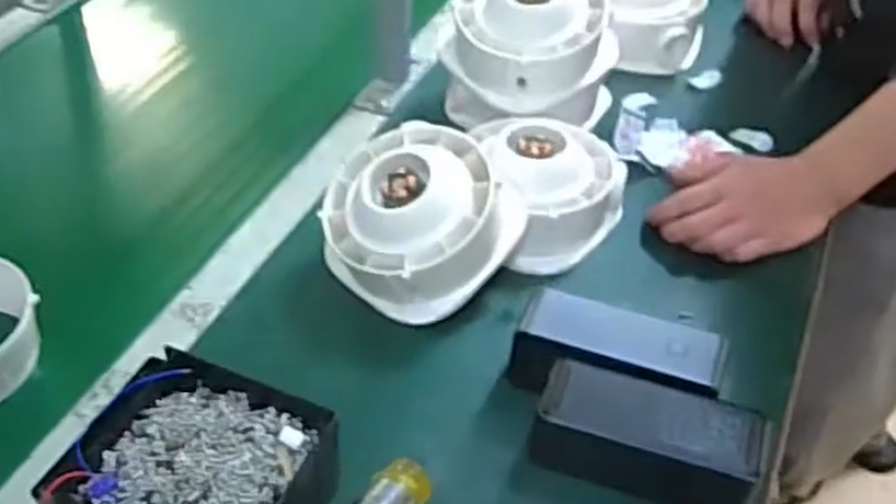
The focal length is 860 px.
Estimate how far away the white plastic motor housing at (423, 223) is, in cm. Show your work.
Edges: (344, 286), (482, 149)
Real size ≈ 14.6 cm
Size in the image = √((482 - 344)² + (286 - 149)²) = 194 px
Depth = focal length × real size / size in the image = 860 × 14.6 / 194 = 64.7 cm
